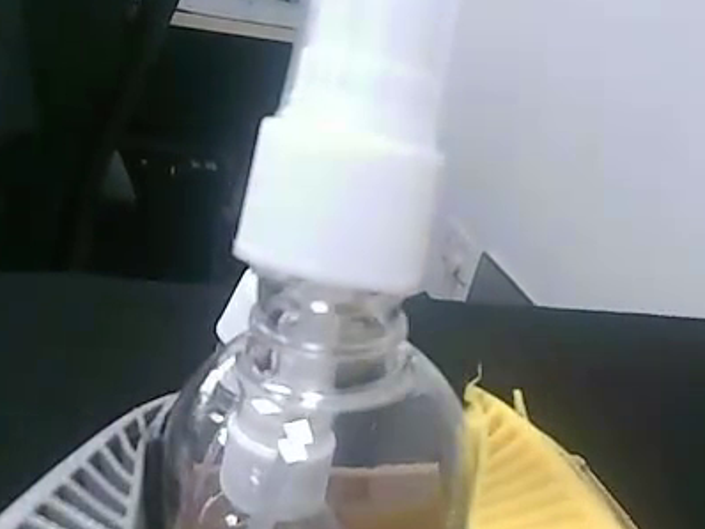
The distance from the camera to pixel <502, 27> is 1.48m.
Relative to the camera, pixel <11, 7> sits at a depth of 0.57m.
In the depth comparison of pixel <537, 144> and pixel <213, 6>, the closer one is pixel <537, 144>.
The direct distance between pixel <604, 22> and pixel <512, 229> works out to 0.36m.
